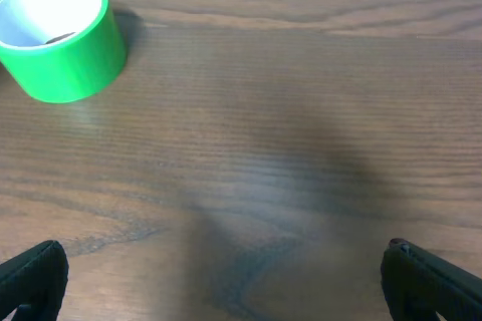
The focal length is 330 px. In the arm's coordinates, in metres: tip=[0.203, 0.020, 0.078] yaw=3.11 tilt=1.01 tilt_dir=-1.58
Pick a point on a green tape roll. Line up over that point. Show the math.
Green tape roll: at (48, 32)
Where the gripper would land: (226, 307)
Offset right in the picture: about -0.147 m
Offset up in the picture: about 0.203 m
Picture right, in the arm's axes = (cos(yaw), sin(yaw)) = (cos(3.11), sin(3.11)) = (-1.000, 0.032)
Picture up, in the arm's axes = (-sin(yaw), cos(yaw)) = (-0.032, -1.000)
Move = offset right * picture right + offset up * picture up = -0.147 * (-1.000, 0.032) + 0.203 * (-0.032, -1.000) = (0.141, -0.208) m
Target = tip + move = (0.203, 0.020) + (0.141, -0.208) = (0.344, -0.188) m
Distance to move = sqrt(0.141^2 + (-0.208)^2) = 0.251 m
Lined up before moving (within 0.02 m)? 0.251 >= 0.02, so no
